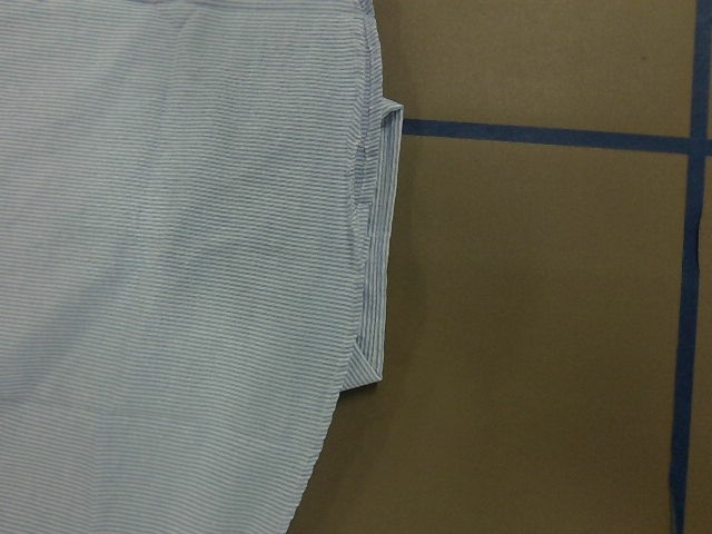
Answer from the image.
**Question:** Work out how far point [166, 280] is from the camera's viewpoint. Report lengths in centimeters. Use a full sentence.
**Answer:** The camera is separated from point [166, 280] by 30 centimeters.

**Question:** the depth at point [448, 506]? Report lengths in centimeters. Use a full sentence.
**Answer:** Point [448, 506] lies at roughly 29 centimeters from the camera.

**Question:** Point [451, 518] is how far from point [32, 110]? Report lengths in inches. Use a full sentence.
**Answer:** A string stretched from point [32, 110] to point [451, 518] would measure 14 inches.

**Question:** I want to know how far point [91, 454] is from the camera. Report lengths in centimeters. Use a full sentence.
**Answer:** The depth of point [91, 454] is 30 centimeters.

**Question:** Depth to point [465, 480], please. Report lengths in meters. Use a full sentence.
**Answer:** Seen from the camera, point [465, 480] lies at a depth of 0.29 meters.

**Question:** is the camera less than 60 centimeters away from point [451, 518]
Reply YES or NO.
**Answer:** YES

